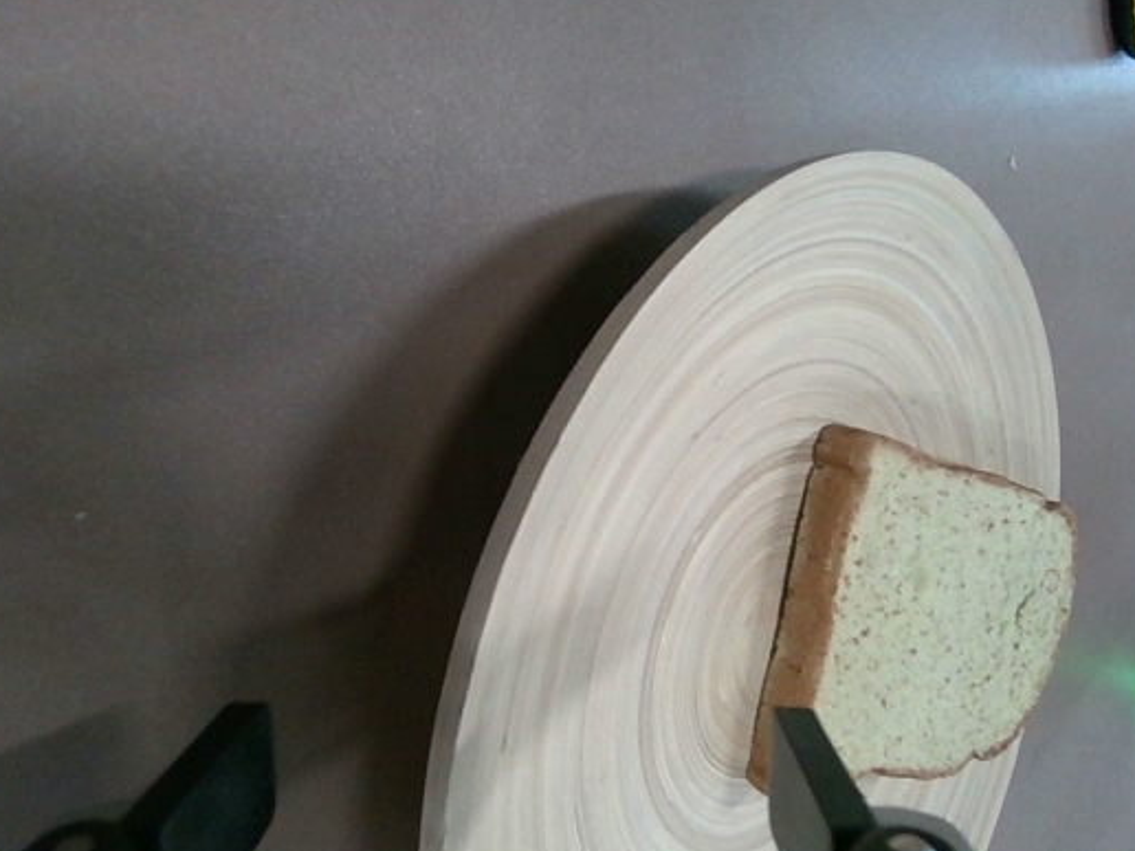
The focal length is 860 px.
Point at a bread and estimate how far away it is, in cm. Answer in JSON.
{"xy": [931, 579], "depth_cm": 28.7}
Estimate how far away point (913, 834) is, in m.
0.107
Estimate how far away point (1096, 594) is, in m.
0.579
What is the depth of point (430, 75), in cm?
17.6
